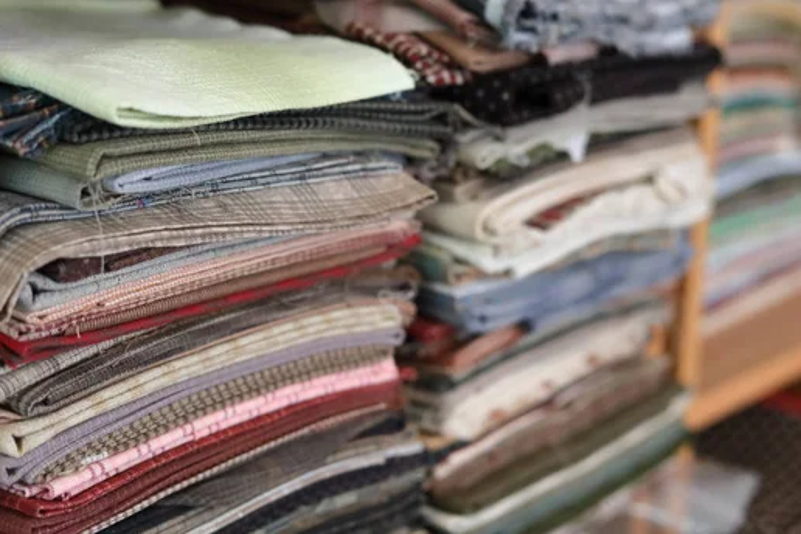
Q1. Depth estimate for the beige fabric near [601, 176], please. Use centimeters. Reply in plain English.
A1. I'd estimate 124.5 centimetres.

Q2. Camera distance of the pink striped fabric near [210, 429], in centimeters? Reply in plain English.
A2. Maybe 99.8 centimetres.

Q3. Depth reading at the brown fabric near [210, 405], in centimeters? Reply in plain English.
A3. Around 99.8 centimetres.

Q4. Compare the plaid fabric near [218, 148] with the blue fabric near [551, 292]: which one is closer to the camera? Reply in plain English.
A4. The plaid fabric is the nearer one.

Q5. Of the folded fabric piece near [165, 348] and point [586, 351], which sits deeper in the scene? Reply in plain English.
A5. Farther: point [586, 351]

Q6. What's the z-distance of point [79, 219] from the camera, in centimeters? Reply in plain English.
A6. About 92.0 centimetres from the camera.

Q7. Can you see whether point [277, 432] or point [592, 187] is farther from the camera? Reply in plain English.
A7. Point [592, 187], by depth.

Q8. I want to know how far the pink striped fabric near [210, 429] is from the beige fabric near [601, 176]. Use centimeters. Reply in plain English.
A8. That's roughly 39.3 centimetres.

